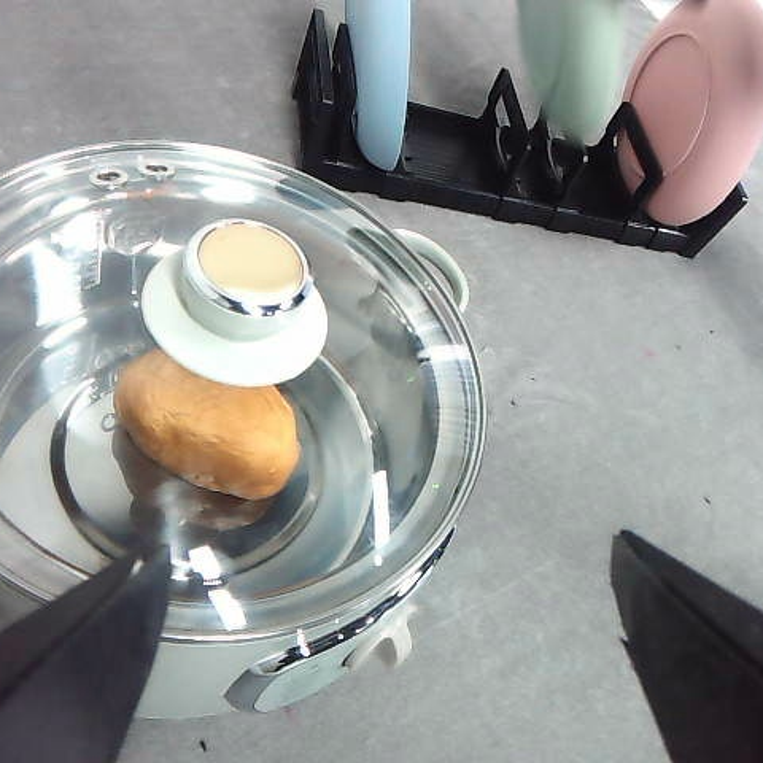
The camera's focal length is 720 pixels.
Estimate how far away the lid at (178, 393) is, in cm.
36.2
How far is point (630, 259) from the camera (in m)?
0.696
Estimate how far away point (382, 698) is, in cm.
39.1
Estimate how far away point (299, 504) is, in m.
0.395
